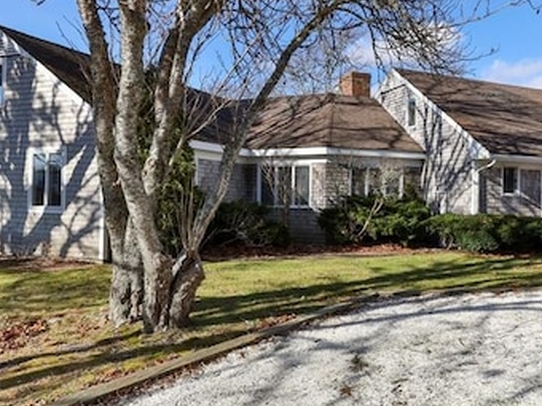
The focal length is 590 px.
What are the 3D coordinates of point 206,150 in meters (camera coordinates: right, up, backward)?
(-1.81, 1.54, -17.56)

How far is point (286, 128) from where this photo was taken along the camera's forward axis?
20393 mm

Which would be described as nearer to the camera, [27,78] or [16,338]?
[16,338]

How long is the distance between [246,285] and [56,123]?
8012 millimetres

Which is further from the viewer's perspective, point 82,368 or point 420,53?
point 420,53

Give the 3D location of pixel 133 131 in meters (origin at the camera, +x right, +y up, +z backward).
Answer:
(-1.46, 0.78, -6.64)

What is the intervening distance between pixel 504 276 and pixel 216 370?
7.19 meters

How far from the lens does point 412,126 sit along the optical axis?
66.4 feet

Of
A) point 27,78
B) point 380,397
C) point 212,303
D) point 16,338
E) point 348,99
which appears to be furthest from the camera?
point 348,99

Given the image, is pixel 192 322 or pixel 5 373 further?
pixel 192 322

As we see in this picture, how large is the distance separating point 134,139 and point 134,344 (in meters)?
2.20

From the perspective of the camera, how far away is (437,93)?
19.9 meters

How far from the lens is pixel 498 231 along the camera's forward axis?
1452 centimetres

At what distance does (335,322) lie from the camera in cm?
739

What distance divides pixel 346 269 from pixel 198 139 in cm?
683

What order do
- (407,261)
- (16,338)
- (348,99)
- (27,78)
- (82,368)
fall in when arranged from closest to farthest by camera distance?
(82,368) → (16,338) → (407,261) → (27,78) → (348,99)

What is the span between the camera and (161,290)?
270 inches

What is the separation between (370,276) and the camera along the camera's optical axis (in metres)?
11.4

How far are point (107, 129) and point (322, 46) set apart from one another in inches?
133

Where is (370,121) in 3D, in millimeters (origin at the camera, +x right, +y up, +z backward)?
(3543, 2880, -20661)

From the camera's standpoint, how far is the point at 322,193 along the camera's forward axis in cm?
1840

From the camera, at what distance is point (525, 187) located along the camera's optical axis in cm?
1760

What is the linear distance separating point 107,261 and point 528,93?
57.5 ft
